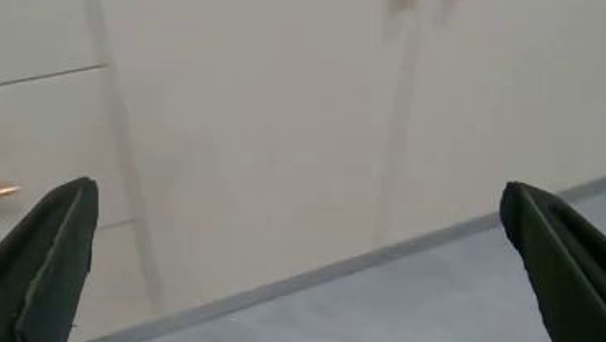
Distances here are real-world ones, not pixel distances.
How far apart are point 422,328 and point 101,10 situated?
77.5cm

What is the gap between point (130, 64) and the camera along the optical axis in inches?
25.16

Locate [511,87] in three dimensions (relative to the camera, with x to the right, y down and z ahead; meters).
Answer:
(0.371, -0.147, 1.000)

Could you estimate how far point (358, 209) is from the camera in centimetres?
101.0

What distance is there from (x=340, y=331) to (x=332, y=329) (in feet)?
0.052

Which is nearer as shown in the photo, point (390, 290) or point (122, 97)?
point (122, 97)

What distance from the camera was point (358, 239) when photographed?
1.067 meters

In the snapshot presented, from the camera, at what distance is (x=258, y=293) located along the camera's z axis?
3.304 feet

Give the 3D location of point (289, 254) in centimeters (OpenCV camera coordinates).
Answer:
(-2.6, 15.4, 98.7)

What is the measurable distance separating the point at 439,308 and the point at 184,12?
2.408 ft

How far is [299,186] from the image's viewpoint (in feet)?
2.936

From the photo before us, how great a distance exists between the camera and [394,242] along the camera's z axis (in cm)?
112.5

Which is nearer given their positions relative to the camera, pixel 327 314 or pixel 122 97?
pixel 122 97

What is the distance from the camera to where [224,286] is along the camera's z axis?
95.7 centimetres

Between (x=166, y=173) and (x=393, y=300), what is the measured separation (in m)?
0.539

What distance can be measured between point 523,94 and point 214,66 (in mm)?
613

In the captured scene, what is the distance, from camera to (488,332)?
1015 millimetres

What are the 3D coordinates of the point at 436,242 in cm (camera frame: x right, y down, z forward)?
(28.7, 15.7, 118.4)

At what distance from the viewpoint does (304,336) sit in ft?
3.202

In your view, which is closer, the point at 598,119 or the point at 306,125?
the point at 306,125

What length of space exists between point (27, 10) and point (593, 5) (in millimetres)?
898
